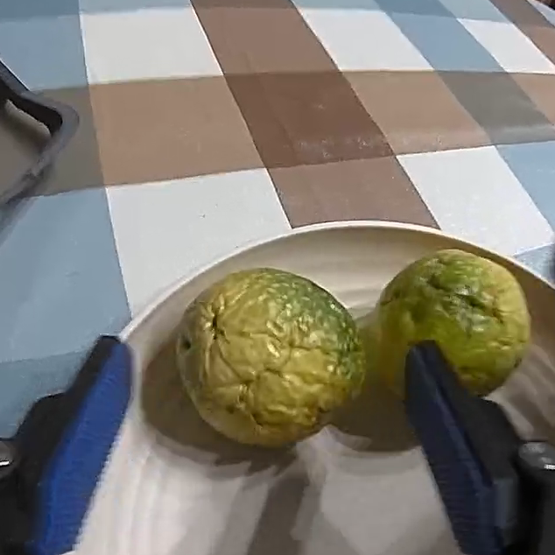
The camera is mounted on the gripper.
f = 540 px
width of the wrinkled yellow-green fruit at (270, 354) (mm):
42
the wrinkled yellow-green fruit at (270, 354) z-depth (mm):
119
